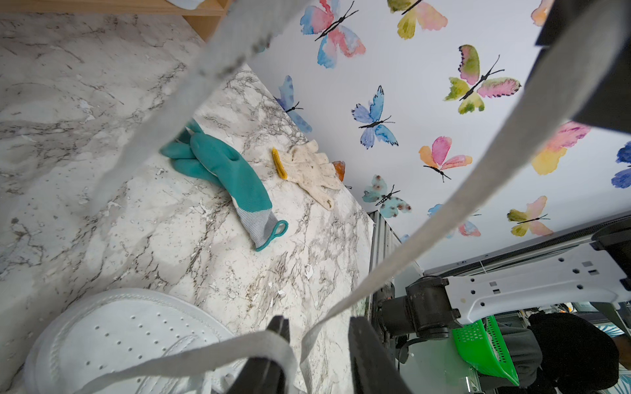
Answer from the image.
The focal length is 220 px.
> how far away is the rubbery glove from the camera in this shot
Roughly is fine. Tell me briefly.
0.28 meters from the camera.
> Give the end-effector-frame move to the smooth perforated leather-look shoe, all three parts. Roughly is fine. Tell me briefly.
Go 0.13 meters to the left, 0.05 meters down and 0.03 meters forward.
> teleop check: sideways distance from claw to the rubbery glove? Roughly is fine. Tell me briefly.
Looks like 0.12 meters to the left.
